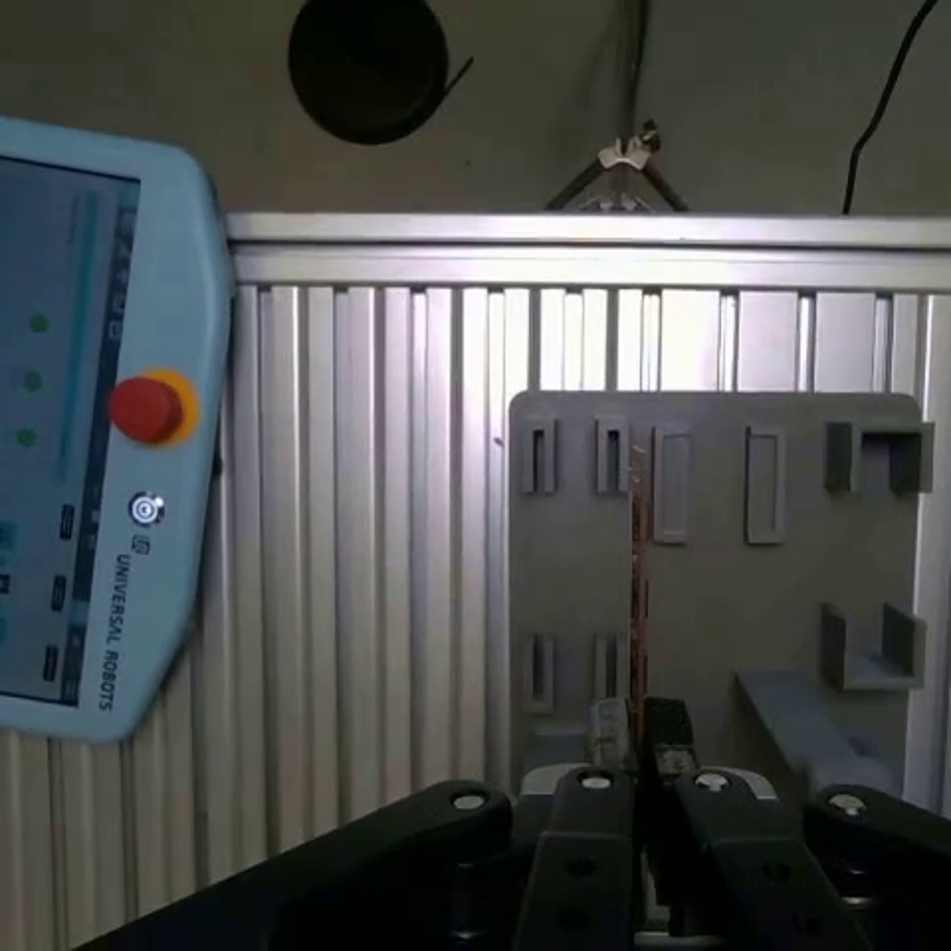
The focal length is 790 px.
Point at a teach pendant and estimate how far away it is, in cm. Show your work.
Location: (54, 434)
Edge pixels: (84, 131), (84, 741)
Size in pixels = 741 - 131 = 610 px
True size ≈ 29.3 cm
Distance = focal length · true size / size in pixels = 790 · 29.3 / 610 = 37.9 cm
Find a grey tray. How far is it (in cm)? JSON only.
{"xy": [767, 597], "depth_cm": 39.7}
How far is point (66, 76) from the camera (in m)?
1.21
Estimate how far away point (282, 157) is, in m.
1.20
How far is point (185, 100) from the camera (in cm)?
120.2
